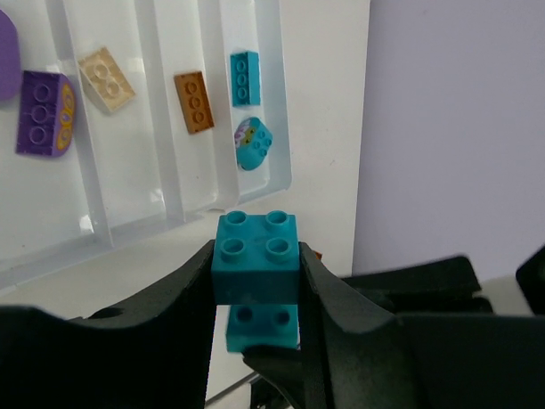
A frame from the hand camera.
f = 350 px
1. Which is farther out, pixel (127, 182) or pixel (279, 226)? Answer in JSON.
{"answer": "pixel (127, 182)"}
2. Estimate the distance that separates the teal two-by-two lego @ (256, 242) and pixel (12, 222). Measure in centimetres. Answer in JSON.
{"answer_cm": 24.3}
3. Along the viewing direction, how far away is pixel (271, 361)? Measure in centimetres. Answer in JSON.
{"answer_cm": 15.5}
4. How far back from the lens is the teal two-by-two lego @ (256, 242)? Measure in centimetres. Answer in JSON.
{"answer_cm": 13.5}
5. How far from the camera would you say pixel (490, 238) is? Measure in centimetres. Answer in JSON.
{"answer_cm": 64.9}
6. What's the straight distance from pixel (98, 92) over to pixel (127, 182)? Measure in centimetres. Answer in JSON.
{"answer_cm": 8.9}
7. Find the distance between pixel (12, 222) and the camera. Measure in centimetres. Answer in JSON.
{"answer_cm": 27.3}
8. how far is it pixel (279, 226) to pixel (130, 41)
Measure in centimetres. Answer in JSON.
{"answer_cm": 28.9}
